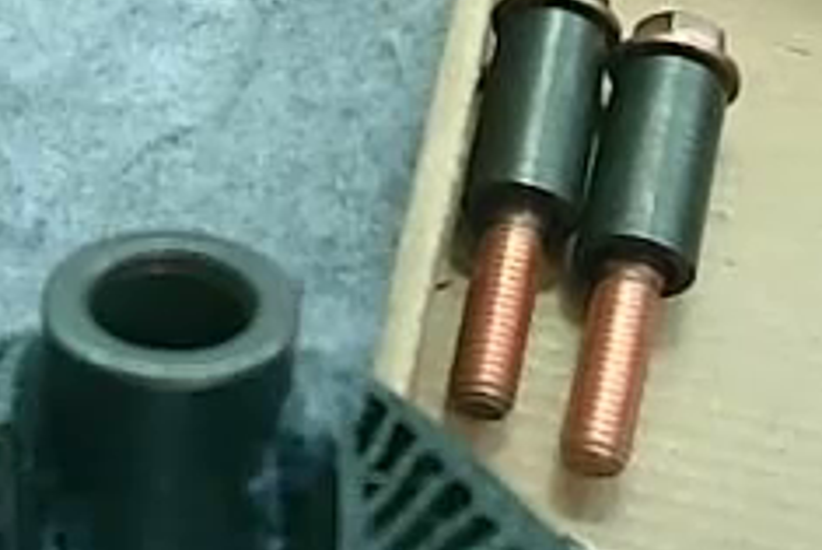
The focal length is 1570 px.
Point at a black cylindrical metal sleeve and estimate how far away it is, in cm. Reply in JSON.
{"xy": [110, 425], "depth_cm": 10.9}
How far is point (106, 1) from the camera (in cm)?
27.2
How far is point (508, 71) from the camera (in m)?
0.24
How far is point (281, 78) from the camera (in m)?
0.26
